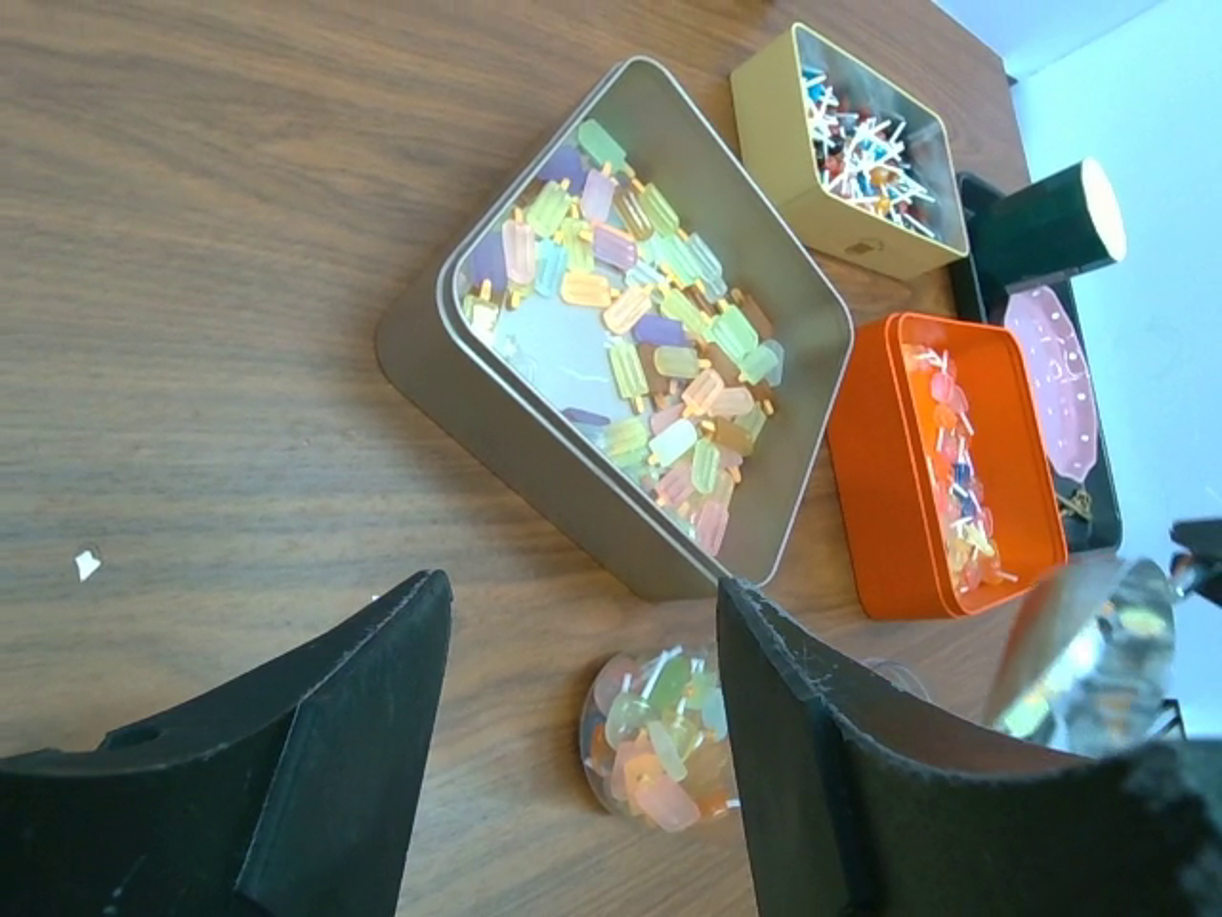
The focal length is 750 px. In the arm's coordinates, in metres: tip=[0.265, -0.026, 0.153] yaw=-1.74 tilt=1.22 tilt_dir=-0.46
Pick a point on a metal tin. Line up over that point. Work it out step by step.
Metal tin: pixel (434, 362)
Where the gripper would land: (341, 625)
Error right in the image ≈ 0.012 m
Error up in the image ≈ 0.089 m
Image right, in the arm's axes = (cos(yaw), sin(yaw)) = (cos(-1.74), sin(-1.74)) = (-0.168, -0.986)
Image up, in the arm's axes = (-sin(yaw), cos(yaw)) = (0.986, -0.168)
Move = error right × image right + error up × image up = 0.012 × (-0.168, -0.986) + 0.089 × (0.986, -0.168) = (0.086, -0.027) m
Goal = tip + move = (0.265, -0.026) + (0.086, -0.027) = (0.351, -0.053) m
Distance to move = √(0.086² + (-0.027)²) = 0.090 m
Lined up already (within 0.02 m)? 0.090 ≥ 0.02, so no
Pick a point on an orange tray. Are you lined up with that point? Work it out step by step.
Orange tray: pixel (902, 572)
Where the gripper would land: (341, 625)
Error right in the image ≈ 0.314 m
Error up in the image ≈ 0.041 m
Image right, in the arm's axes = (cos(yaw), sin(yaw)) = (cos(-1.74), sin(-1.74)) = (-0.168, -0.986)
Image up, in the arm's axes = (-sin(yaw), cos(yaw)) = (0.986, -0.168)
Move = error right × image right + error up × image up = 0.314 × (-0.168, -0.986) + 0.041 × (0.986, -0.168) = (-0.012, -0.316) m
Goal = tip + move = (0.265, -0.026) + (-0.012, -0.316) = (0.253, -0.342) m
Distance to move = √((-0.012)² + (-0.316)²) = 0.316 m
Lined up (within 0.02 m)? 0.316 ≥ 0.02, so no
